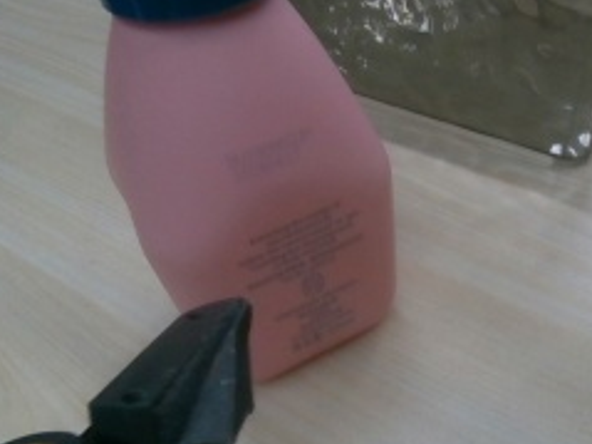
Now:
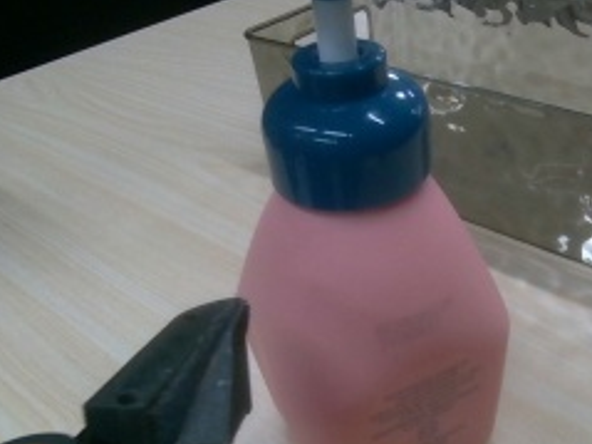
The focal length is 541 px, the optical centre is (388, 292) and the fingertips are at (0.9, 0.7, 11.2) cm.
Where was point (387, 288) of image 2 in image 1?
[236, 114]
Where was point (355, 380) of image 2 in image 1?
[212, 218]
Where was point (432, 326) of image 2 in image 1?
[290, 158]
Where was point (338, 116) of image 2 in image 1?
out of view
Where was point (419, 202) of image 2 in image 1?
[264, 14]
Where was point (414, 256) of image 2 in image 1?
[263, 80]
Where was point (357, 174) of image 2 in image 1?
out of view
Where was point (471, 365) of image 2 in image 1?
[347, 210]
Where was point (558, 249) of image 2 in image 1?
[477, 126]
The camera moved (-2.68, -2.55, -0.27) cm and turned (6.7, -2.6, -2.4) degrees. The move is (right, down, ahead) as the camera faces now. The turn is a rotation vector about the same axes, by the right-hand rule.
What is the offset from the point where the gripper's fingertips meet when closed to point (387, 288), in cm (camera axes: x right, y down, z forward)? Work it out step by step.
In image 1: (236, 114)
Lens distortion: small
Corrected for the turn = (236, 114) rotated by (-6.7, 2.6, 2.4) degrees = (272, 178)
Shift in x = 272 - 387 = -115 px
Pixels from centre = 272 - 388 = -116 px
Depth = (focal length * move right - pixels from centre * move ahead) / shift = (541 * (-2.68) - (-116) * (-0.27)) / (-115) = (-1449.88 - 31.32) / (-115) = -1481.2 / (-115) = 12.9 cm
Right of the camera = (x - centre x) * depth / focal length = (387 - 388) * 12.9 / 541 = 0.0 cm
Down from the camera = (y - centre y) * depth / focal length = (288 - 292) * 12.9 / 541 = -0.1 cm
Offset = (right, down, depth) - fingertips = (0.0, -0.1, 12.9) - (0.9, 0.7, 11.2) = (-0.9, -0.8, 1.7) cm
Would closing now pinch that exact spot? no
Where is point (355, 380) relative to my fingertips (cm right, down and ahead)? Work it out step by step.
In image 1: (212, 218)
Lens distortion: small
Corrected for the turn = (212, 218) rotated by (-6.7, 2.6, 2.4) degrees = (242, 276)
Shift in x = 242 - 355 = -113 px
Pixels from centre = 242 - 388 = -146 px
Depth = (focal length * move right - pixels from centre * move ahead) / shift = (541 * (-2.68) - (-146) * (-0.27)) / (-113) = (-1449.88 - 39.42) / (-113) = -1489.3 / (-113) = 13.2 cm
Right of the camera = (x - centre x) * depth / focal length = (355 - 388) * 13.2 / 541 = -0.8 cm
Down from the camera = (y - centre y) * depth / focal length = (380 - 292) * 13.2 / 541 = 2.1 cm
Offset = (right, down, depth) - fingertips = (-0.8, 2.1, 13.2) - (0.9, 0.7, 11.2) = (-1.7, 1.4, 2.0) cm
Would closing now pinch that exact spot? no
